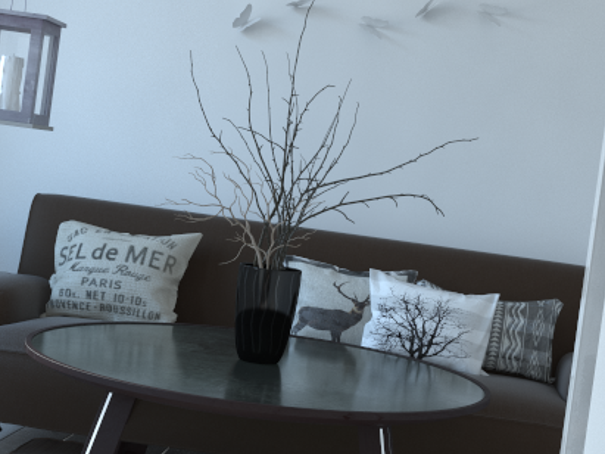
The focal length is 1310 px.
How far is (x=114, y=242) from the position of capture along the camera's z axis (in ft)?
15.3

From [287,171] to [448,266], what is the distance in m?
0.74

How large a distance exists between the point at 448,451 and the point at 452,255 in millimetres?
947

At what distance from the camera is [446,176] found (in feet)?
16.2

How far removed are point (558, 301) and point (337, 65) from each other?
4.05 ft

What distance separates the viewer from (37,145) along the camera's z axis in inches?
201

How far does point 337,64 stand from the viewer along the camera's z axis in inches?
195

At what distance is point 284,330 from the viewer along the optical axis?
3683 millimetres

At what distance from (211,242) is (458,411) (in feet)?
5.50

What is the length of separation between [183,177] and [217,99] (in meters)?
0.33

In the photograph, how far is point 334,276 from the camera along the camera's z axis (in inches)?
178

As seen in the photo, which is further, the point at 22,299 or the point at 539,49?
the point at 539,49

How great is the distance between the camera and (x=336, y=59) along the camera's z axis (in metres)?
4.96

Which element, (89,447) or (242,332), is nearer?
(89,447)

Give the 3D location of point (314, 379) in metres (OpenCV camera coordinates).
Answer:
(0.03, 0.41, 3.54)

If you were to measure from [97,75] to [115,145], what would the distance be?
0.90 ft

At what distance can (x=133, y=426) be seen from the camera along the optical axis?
4.09m

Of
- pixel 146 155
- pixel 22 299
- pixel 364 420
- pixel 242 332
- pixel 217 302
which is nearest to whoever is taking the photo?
pixel 364 420

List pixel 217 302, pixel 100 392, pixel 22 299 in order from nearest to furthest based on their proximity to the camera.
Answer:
pixel 100 392, pixel 22 299, pixel 217 302

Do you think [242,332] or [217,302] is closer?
[242,332]

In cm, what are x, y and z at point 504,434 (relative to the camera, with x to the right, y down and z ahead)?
(62, 63, 396)

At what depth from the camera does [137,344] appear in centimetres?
378

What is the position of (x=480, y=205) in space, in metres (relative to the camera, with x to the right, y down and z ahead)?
(0.68, -0.08, 4.91)
